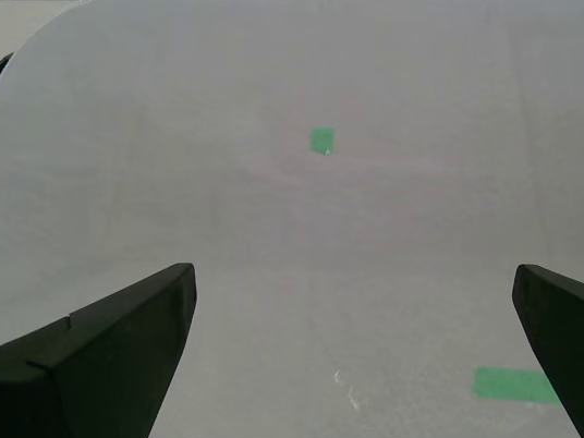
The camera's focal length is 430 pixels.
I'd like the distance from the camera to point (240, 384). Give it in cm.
around 28.7 cm
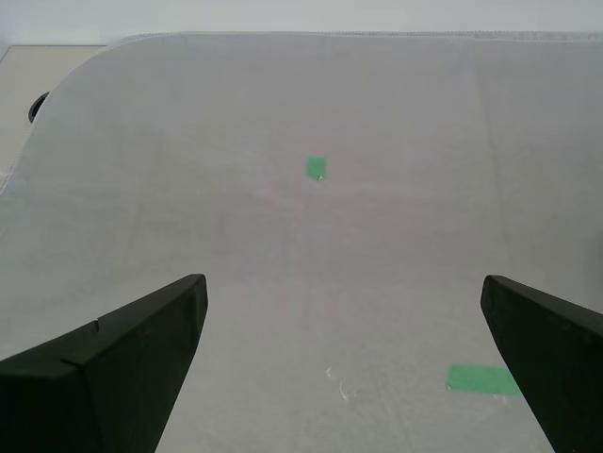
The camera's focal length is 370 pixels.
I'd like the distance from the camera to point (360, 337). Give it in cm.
around 29.2 cm
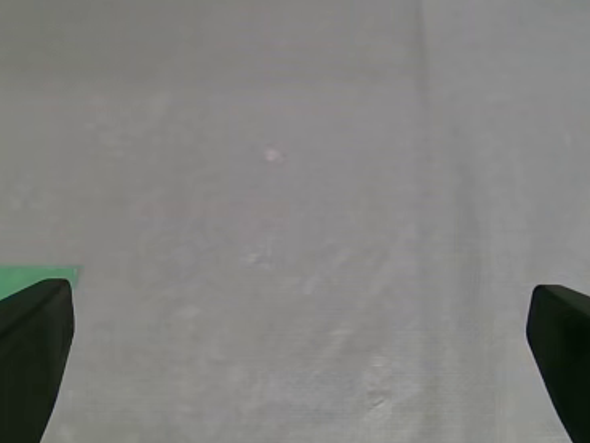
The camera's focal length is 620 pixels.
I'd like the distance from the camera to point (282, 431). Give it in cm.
around 29.0 cm
